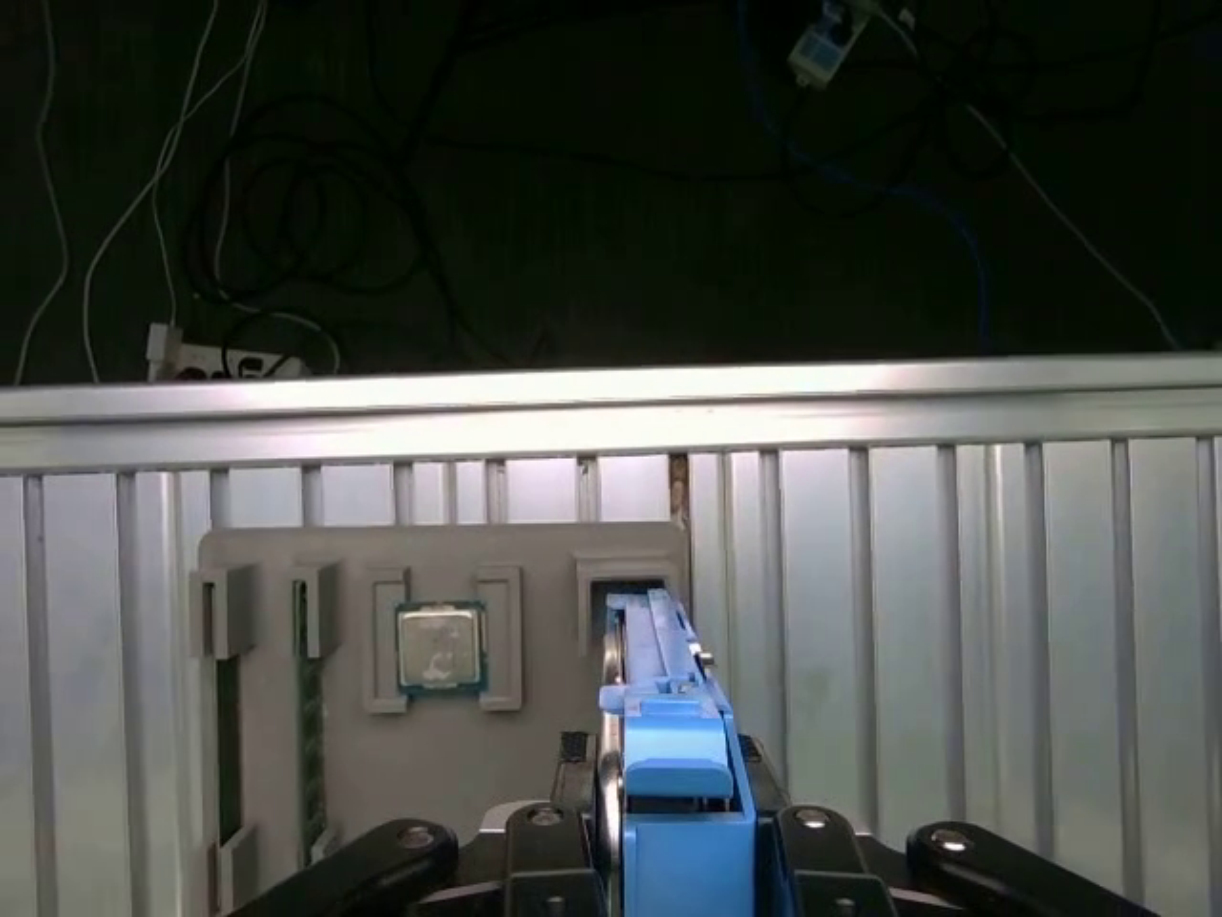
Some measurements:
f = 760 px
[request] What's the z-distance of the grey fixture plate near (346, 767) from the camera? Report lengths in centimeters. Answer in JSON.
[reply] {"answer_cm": 31.7}
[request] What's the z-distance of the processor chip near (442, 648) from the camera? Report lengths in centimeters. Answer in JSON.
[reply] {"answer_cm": 30.7}
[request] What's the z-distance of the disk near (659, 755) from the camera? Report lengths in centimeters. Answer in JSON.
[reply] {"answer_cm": 12.3}
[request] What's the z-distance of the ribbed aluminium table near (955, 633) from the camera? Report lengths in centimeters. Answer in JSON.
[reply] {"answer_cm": 33.6}
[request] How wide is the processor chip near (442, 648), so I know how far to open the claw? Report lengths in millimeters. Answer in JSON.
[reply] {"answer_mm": 36}
